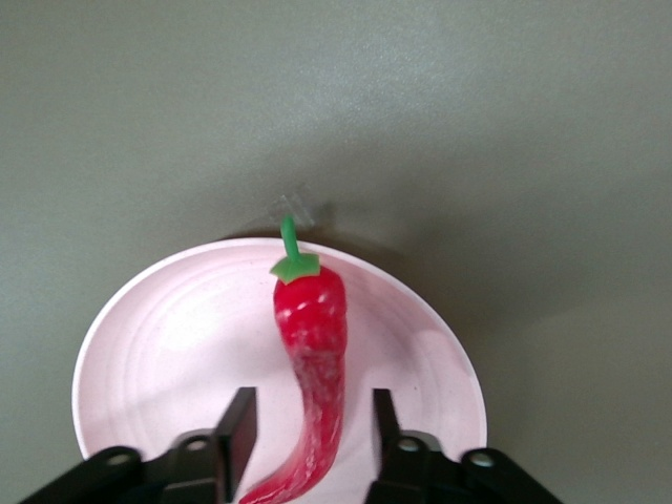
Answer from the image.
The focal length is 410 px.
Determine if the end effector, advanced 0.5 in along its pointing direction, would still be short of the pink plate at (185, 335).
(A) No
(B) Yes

B

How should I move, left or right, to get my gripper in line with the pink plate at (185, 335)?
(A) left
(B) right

A

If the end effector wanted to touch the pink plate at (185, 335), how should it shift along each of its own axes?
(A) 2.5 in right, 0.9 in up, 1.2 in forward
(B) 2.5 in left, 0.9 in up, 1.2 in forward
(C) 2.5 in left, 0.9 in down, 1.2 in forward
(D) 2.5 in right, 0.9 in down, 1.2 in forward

B

